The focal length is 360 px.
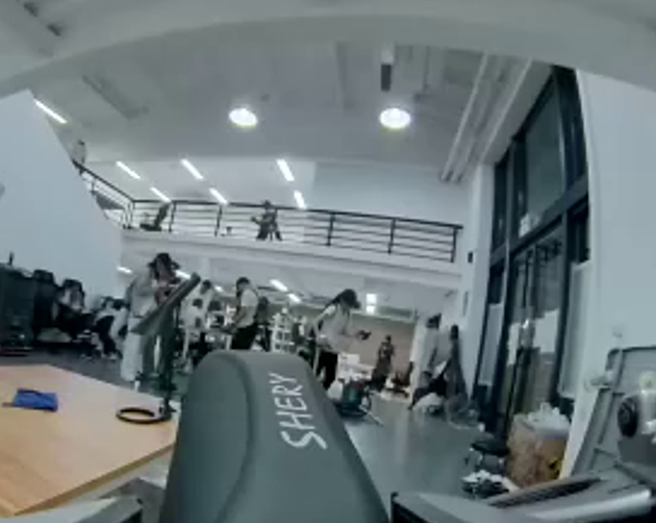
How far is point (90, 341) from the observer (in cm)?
453.1

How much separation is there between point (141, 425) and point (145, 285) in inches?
132.66

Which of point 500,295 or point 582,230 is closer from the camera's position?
point 582,230

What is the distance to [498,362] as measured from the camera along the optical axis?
4860 mm

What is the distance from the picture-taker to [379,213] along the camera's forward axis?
7.149 meters

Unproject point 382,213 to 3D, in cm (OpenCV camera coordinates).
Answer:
(104.5, -93.3, 714.3)

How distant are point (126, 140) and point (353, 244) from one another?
4.761 meters

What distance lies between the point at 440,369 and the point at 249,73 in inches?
212.56

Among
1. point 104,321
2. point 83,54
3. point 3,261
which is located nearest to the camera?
point 83,54

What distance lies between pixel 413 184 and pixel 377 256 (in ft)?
5.335

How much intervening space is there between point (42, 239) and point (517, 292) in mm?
6680

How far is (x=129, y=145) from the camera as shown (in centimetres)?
621.9

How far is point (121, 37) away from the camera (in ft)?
6.384

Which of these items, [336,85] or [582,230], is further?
[336,85]

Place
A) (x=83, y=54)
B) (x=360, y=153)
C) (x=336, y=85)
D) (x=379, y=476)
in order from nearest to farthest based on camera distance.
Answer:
1. (x=83, y=54)
2. (x=379, y=476)
3. (x=336, y=85)
4. (x=360, y=153)

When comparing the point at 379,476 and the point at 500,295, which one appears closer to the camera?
the point at 379,476

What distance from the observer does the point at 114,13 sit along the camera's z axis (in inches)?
78.56

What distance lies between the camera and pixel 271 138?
665.1cm

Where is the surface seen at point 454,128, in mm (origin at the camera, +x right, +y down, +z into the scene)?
(2208, -2317, 6292)

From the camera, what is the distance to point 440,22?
1712 millimetres

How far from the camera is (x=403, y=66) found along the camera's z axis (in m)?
5.050

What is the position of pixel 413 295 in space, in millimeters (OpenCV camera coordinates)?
(1614, 612, 6865)

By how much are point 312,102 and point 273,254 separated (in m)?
2.819
